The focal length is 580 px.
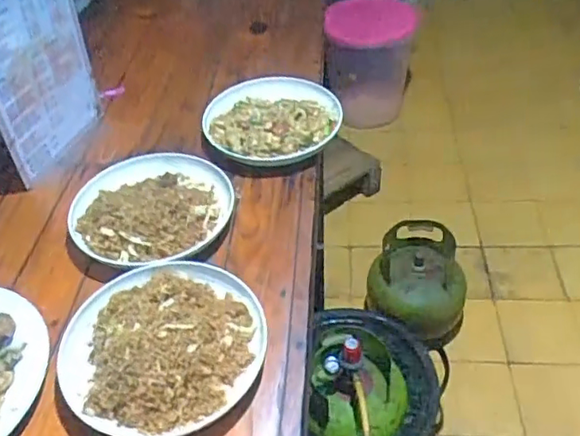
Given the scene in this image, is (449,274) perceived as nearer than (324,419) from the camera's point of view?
No

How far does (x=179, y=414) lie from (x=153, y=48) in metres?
0.709

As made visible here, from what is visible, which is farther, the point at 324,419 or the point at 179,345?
the point at 324,419

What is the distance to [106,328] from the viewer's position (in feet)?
2.061

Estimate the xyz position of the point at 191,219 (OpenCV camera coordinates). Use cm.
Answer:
(-12.7, 0.1, 74.2)

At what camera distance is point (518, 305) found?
1542 millimetres

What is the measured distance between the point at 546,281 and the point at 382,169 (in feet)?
1.971

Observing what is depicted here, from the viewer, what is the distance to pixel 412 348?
1.347m

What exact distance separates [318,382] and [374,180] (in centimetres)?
83.5

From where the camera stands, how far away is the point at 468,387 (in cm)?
138.7

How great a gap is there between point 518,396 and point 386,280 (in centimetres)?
40.7

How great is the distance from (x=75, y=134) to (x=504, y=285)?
1205 mm

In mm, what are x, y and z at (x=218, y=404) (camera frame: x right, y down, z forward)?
(-72, 186, 582)

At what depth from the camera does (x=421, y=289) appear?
1.427m

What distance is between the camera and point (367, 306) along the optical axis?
157.4 centimetres

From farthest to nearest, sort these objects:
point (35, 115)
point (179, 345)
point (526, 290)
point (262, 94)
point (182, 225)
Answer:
point (526, 290), point (262, 94), point (35, 115), point (182, 225), point (179, 345)

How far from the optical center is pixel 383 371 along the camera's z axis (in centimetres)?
125.2

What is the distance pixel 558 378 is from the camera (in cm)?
141.4

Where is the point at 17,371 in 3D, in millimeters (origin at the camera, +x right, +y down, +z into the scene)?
(-287, 161, 609)

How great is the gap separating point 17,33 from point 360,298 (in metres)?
1.099

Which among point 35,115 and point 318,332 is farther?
point 318,332

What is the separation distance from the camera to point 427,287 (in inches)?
56.52

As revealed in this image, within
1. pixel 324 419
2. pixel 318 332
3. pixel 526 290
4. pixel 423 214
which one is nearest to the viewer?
pixel 324 419
